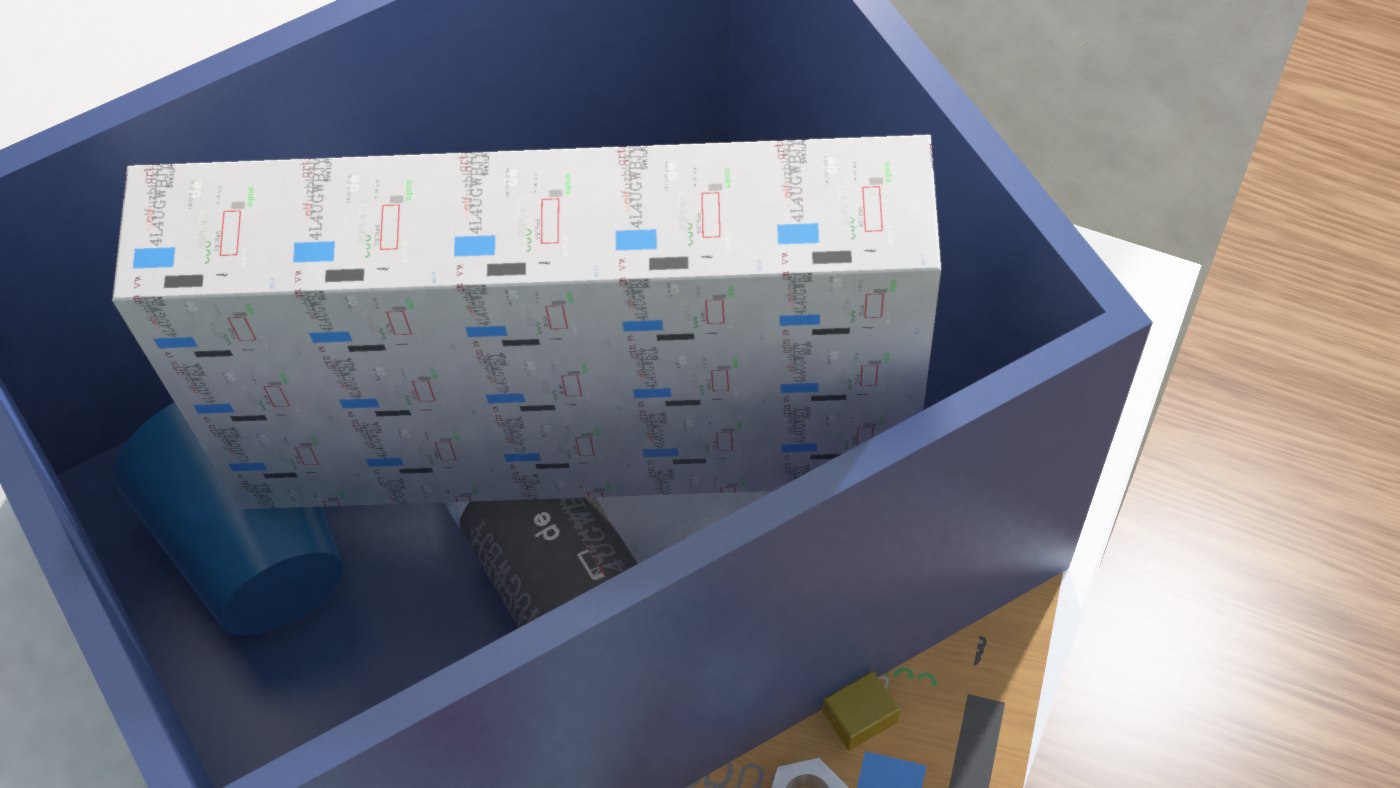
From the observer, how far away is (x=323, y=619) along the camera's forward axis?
3.237 feet

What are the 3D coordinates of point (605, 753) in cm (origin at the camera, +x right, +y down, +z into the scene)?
(-3.8, 14.4, 85.8)

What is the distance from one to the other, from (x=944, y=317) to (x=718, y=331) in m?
0.20

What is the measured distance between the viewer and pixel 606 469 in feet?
2.95

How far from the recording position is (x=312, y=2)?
3.841ft

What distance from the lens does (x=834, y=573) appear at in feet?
2.75

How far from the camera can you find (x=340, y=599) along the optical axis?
3.253 feet

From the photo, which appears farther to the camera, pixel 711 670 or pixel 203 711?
pixel 203 711

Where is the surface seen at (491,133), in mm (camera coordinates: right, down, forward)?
(-97, -121, 997)

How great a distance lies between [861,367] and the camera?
32.12 inches

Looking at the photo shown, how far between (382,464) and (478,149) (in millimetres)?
184

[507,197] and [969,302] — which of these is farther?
[969,302]

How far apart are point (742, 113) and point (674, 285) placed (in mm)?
337

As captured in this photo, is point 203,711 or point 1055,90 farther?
point 1055,90

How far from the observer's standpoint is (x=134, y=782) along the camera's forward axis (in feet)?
3.12

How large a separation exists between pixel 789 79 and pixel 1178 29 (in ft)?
1.27

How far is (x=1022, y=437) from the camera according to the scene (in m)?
0.83
